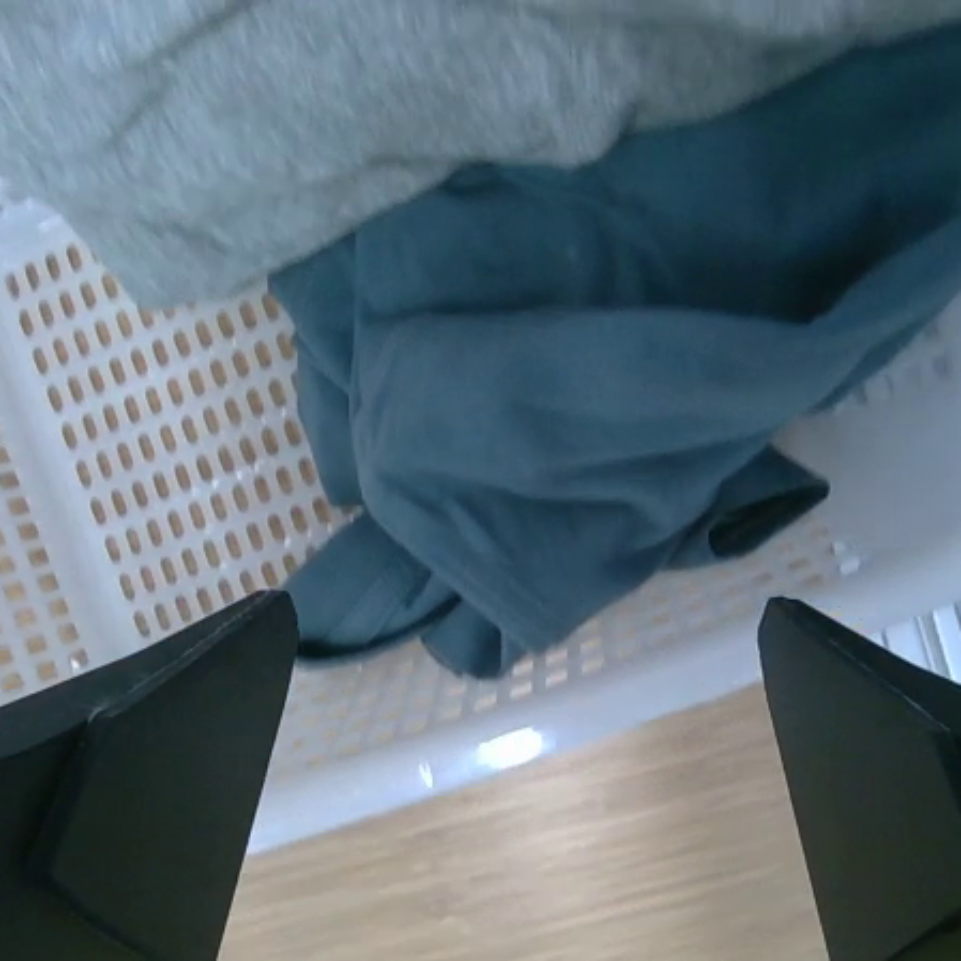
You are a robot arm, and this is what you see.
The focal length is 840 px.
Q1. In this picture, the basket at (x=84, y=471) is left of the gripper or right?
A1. left

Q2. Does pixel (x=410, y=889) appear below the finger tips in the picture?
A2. yes

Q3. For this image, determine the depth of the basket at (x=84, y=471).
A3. 32.8 cm

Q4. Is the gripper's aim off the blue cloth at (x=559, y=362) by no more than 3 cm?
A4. yes

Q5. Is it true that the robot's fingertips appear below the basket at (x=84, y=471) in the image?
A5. yes

